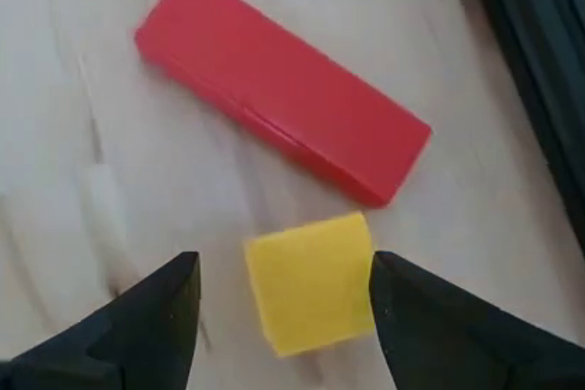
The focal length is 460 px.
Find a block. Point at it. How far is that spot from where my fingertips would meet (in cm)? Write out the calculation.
Where the fingertips would meet: pixel (289, 272), depth ≈ 10.9 cm
Block: pixel (310, 262), depth ≈ 11.1 cm
Ahead = object depth - fingertip depth = 11.1 - 10.9 = 0.2 cm
Right of the fingertips ≈ 0.5 cm
Down from the fingertips ≈ -0.2 cm
Straight-line distance = √(ahead² + right² + down²) = √(0.2² + 0.5² + (-0.2)²) = 0.6 cm
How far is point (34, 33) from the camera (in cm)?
14.5
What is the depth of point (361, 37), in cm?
15.3
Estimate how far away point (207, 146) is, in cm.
14.4
